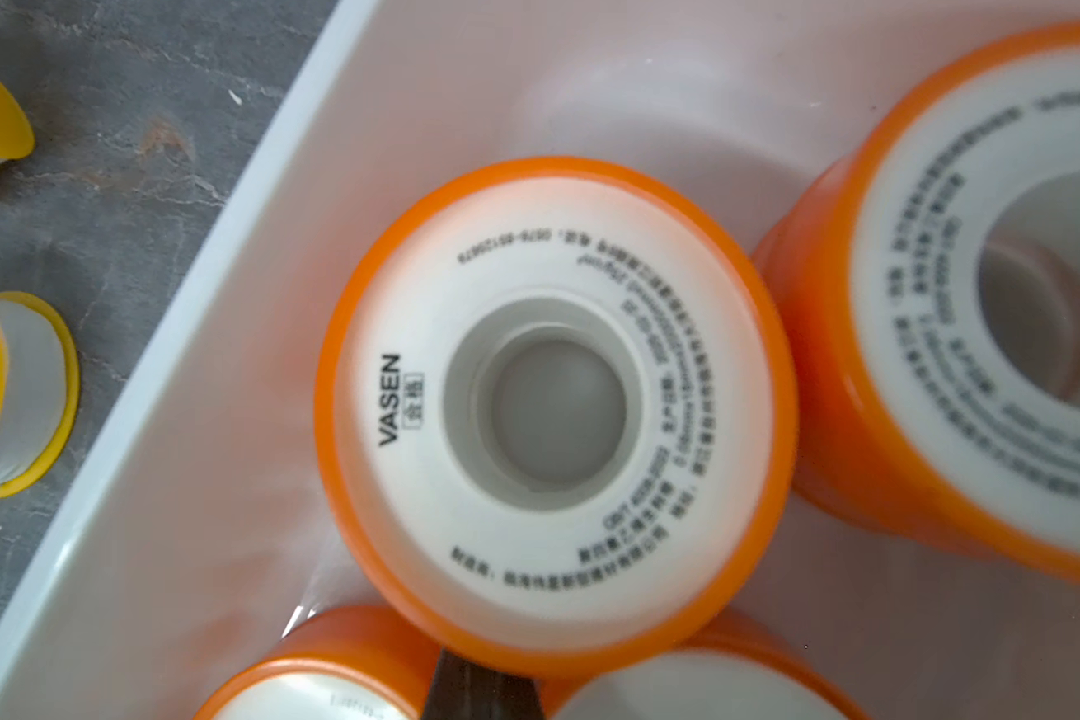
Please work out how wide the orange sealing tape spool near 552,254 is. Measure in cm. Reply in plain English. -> The physical width of the orange sealing tape spool near 552,254 comes out to 7.0 cm.
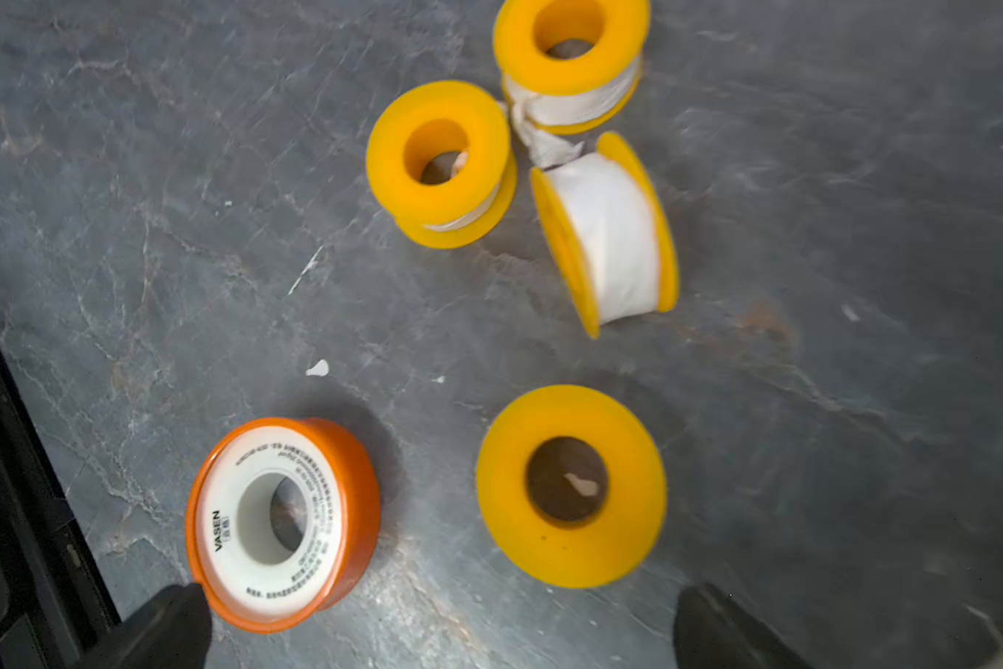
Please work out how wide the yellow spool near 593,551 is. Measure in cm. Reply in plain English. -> The physical width of the yellow spool near 593,551 comes out to 5.7 cm.
